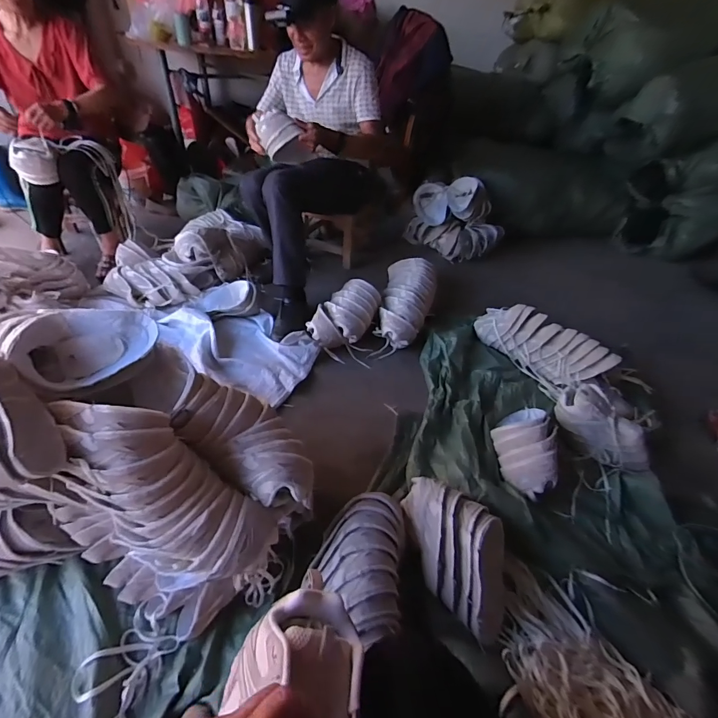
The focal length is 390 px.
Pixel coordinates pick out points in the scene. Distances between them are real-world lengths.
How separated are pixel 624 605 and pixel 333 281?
1.630 metres

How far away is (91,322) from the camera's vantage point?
0.765 m

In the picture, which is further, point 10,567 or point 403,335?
point 403,335

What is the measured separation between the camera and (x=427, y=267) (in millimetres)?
1742

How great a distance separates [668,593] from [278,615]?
915mm

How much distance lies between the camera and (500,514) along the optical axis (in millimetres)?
964

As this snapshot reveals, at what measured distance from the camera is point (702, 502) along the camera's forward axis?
3.880ft

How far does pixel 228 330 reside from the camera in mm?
1538

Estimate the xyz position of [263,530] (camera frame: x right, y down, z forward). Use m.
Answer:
(-0.166, 0.300, 0.687)

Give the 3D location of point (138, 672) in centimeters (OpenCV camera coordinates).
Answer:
(-39.6, 56.4, 70.8)

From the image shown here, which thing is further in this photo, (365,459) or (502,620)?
(365,459)

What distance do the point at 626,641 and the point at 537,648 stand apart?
0.199m

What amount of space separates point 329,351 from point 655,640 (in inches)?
44.83

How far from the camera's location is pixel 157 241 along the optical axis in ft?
6.649

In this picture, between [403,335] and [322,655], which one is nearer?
[322,655]

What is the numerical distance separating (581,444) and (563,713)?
2.439 ft

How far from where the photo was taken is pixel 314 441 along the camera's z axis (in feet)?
3.885

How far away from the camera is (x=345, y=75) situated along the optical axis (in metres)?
1.503

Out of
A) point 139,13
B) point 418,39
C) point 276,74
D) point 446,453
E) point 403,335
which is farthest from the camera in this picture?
point 139,13

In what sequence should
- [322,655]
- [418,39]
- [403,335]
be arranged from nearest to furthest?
[322,655] < [403,335] < [418,39]

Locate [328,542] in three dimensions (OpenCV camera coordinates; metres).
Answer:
(-0.061, 0.368, 0.791)

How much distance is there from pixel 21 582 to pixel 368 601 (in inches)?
27.74

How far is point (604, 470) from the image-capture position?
1.158 m
